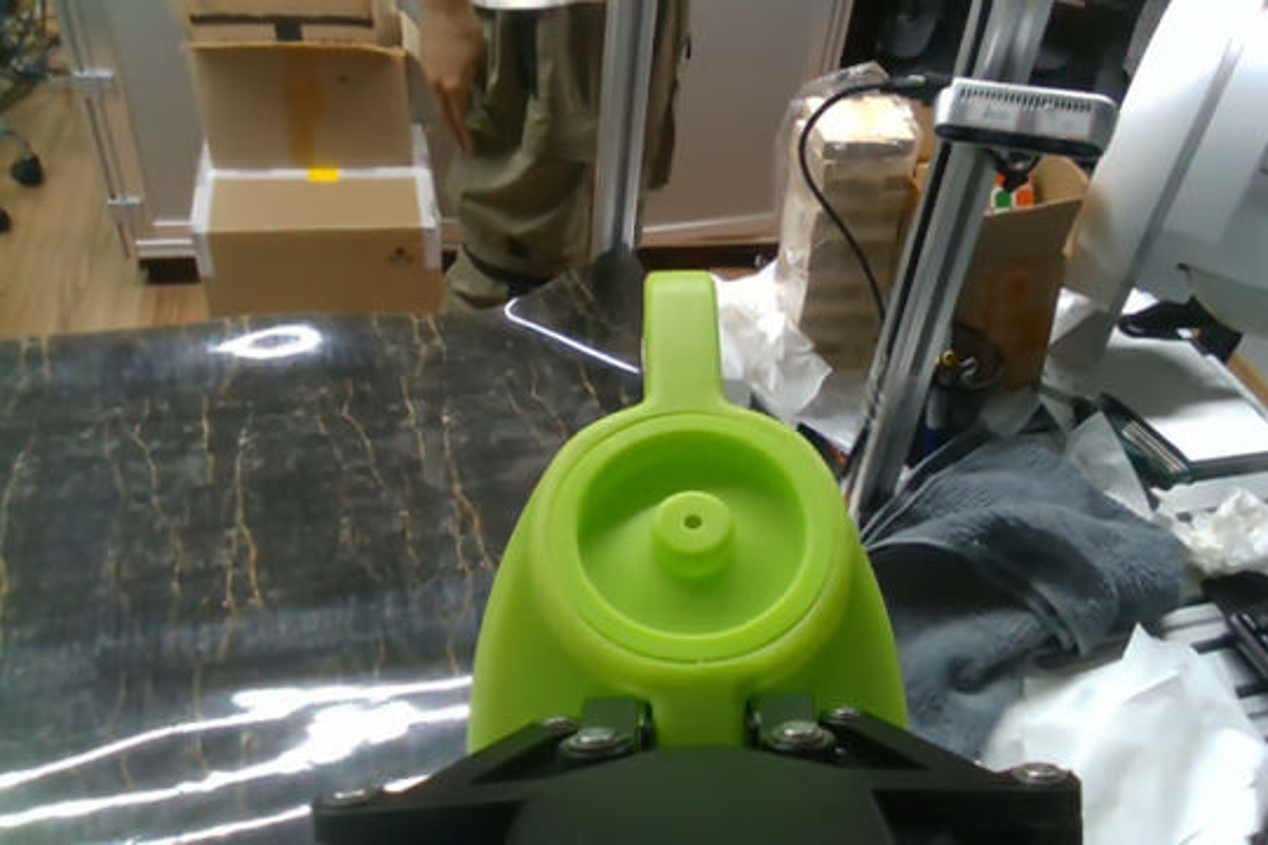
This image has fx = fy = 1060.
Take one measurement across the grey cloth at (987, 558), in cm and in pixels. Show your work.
Real span ≈ 16.8 cm
Edge pixels: (920, 468), (1054, 649)
Span in the image = sqrt((1054 - 920)^2 + (649 - 468)^2) = 225 px
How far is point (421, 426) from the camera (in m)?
0.833
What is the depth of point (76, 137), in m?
2.741
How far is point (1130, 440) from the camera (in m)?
0.895
